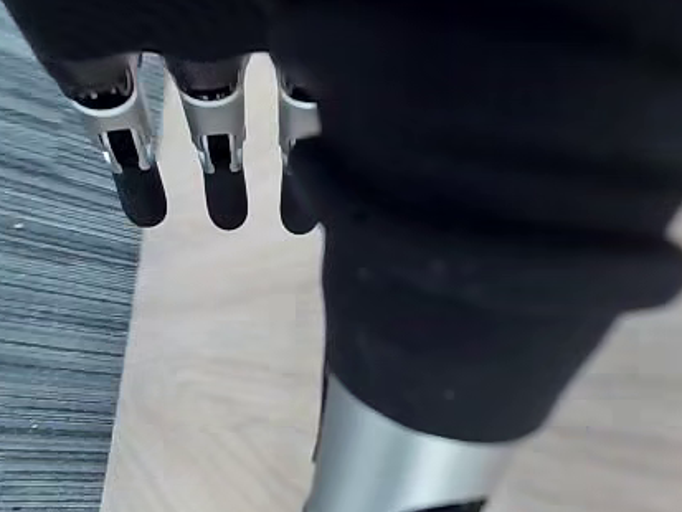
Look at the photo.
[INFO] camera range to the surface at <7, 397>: 19.7 inches.
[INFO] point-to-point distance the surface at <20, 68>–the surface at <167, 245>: 10.2 inches.
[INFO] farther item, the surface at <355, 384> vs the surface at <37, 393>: The surface at <37, 393>.
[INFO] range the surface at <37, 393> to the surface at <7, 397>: 1.2 inches.
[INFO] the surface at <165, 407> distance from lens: 19.6 inches.
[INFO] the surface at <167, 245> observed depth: 22.3 inches.
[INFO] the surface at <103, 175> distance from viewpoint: 23.4 inches.
